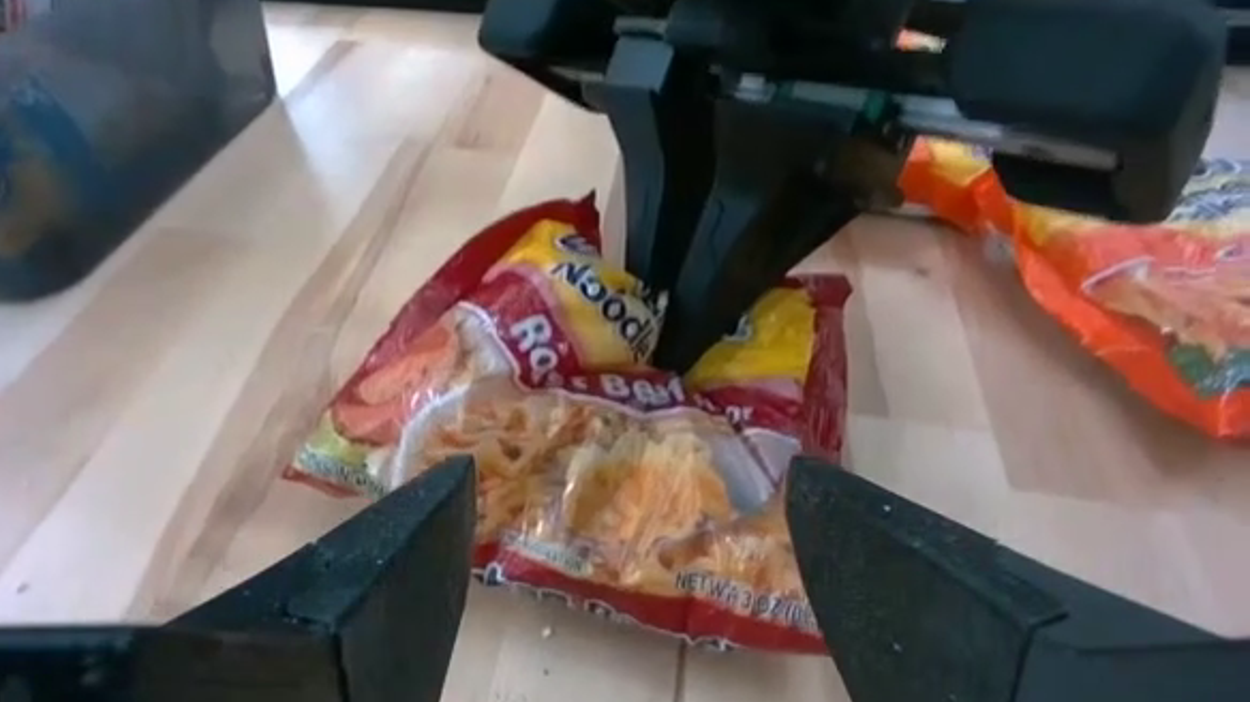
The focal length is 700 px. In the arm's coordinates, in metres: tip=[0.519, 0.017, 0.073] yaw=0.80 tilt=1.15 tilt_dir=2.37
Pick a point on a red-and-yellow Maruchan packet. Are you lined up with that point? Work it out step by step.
Red-and-yellow Maruchan packet: pixel (634, 456)
Spot straight below the gripper: (614, 668)
Gap right in the picture ≈ 0.004 m
Gap up in the picture ≈ 0.036 m
Picture right, in the arm's axes = (cos(yaw), sin(yaw)) = (cos(0.80), sin(0.80)) = (0.697, 0.717)
Picture up, in the arm's axes = (-sin(yaw), cos(yaw)) = (-0.717, 0.697)
Move = gap right × picture right + gap up × picture up = 0.004 × (0.697, 0.717) + 0.036 × (-0.717, 0.697) = (-0.023, 0.028) m
Goal = tip + move = (0.519, 0.017) + (-0.023, 0.028) = (0.496, 0.045) m
Distance to move = √((-0.023)² + 0.028²) = 0.036 m
Lined up (within 0.02 m)? 0.036 ≥ 0.02, so no
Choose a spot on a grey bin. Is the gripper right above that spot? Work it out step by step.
Grey bin: pixel (43, 140)
Spot straight below the gripper: (614, 668)
Gap right in the picture ≈ -0.189 m
Gap up in the picture ≈ 0.153 m
Picture right, in the arm's axes = (cos(yaw), sin(yaw)) = (cos(0.80), sin(0.80)) = (0.697, 0.717)
Picture up, in the arm's axes = (-sin(yaw), cos(yaw)) = (-0.717, 0.697)
Move = gap right × picture right + gap up × picture up = -0.189 × (0.697, 0.717) + 0.153 × (-0.717, 0.697) = (-0.241, -0.029) m
Goal = tip + move = (0.519, 0.017) + (-0.241, -0.029) = (0.278, -0.012) m
Distance to move = √((-0.241)² + (-0.029)²) = 0.243 m
Lined up (within 0.02 m)? 0.243 ≥ 0.02, so no
